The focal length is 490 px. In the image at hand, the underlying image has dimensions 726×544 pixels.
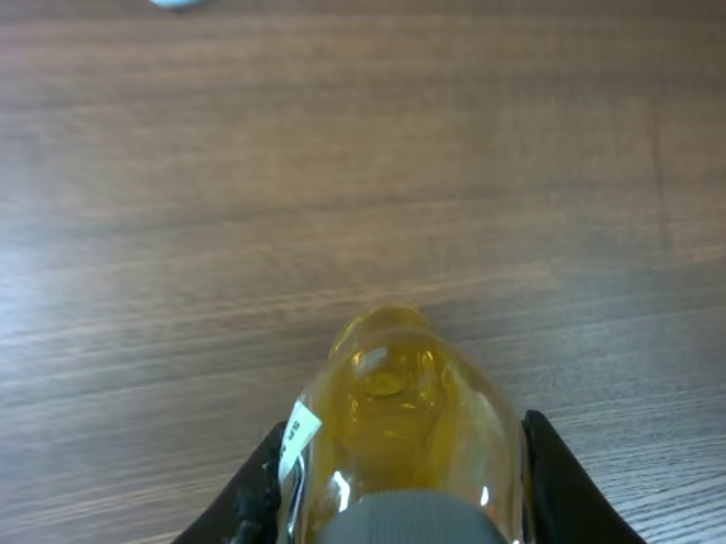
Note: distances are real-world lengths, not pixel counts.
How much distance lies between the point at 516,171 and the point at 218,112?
6.03 inches

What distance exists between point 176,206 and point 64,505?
0.136m

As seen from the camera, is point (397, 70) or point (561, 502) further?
point (397, 70)

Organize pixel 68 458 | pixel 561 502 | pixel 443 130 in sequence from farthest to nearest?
pixel 443 130 → pixel 68 458 → pixel 561 502

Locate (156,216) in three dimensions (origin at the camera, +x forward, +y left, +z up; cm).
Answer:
(23.5, 9.4, 2.5)

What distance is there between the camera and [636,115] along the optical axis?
0.875 feet

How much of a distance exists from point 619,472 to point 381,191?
19.2 cm

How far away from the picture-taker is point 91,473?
22.0 cm

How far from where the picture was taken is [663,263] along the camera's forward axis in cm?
25.9

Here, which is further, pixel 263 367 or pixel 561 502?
pixel 263 367

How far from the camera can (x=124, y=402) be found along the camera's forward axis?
22.4cm

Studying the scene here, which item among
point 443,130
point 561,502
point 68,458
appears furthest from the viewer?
point 443,130

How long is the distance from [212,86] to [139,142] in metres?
0.043

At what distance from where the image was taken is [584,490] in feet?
0.197

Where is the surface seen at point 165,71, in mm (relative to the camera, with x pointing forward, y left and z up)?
(244, 93, 96)

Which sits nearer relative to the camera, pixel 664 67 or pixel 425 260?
pixel 425 260

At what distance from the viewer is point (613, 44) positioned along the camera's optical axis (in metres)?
0.270

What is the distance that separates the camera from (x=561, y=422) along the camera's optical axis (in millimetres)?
243

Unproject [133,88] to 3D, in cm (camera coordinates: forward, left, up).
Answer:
(24.1, 10.7, 8.6)

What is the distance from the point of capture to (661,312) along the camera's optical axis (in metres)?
0.256

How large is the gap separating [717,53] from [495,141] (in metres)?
0.161

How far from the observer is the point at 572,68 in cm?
26.6

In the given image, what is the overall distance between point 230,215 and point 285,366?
2.97 inches
